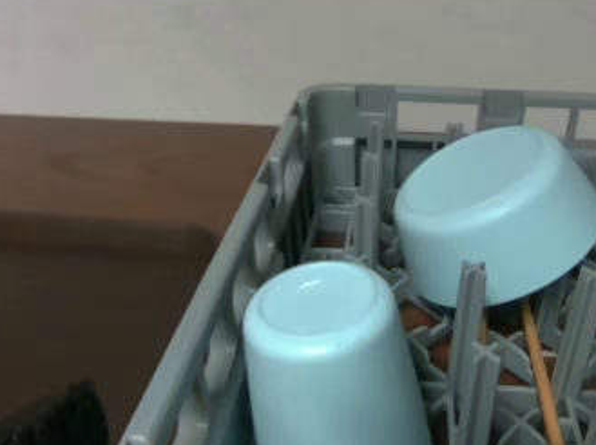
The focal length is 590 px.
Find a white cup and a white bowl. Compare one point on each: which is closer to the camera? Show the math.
White cup: pixel (337, 406), depth ≈ 20.1 cm
White bowl: pixel (499, 203), depth ≈ 28.0 cm
Comparison: 20.1 < 28.0
Closer to the camera: white cup
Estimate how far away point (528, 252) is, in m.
0.281
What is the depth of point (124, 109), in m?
0.626
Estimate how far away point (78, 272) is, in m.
0.395
